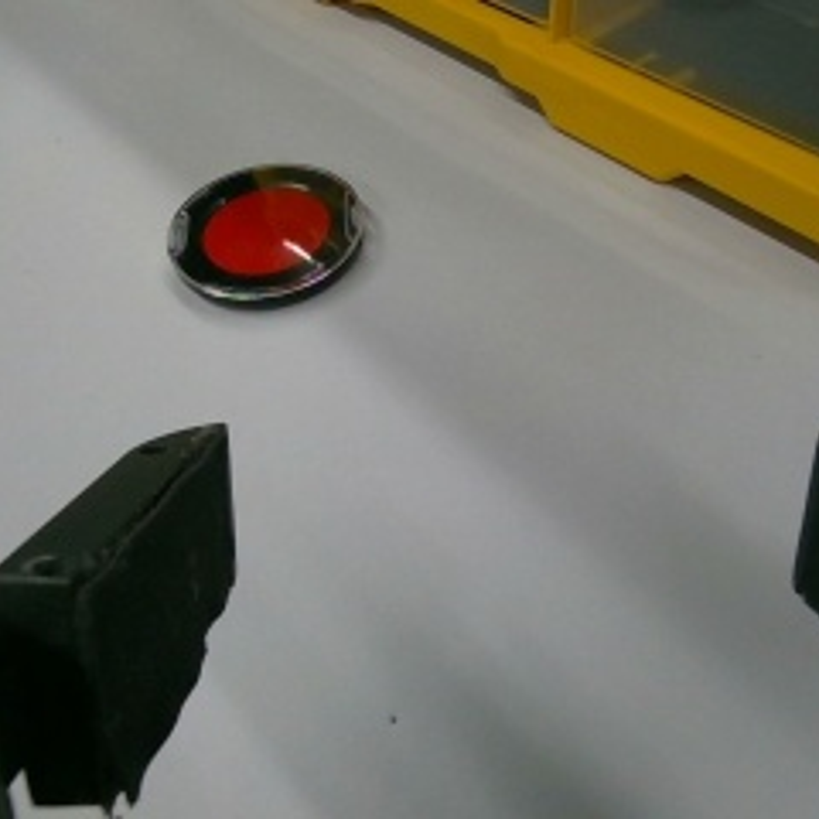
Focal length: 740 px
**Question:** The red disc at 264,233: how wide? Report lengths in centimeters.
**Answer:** Best guess: 4.0 centimeters.

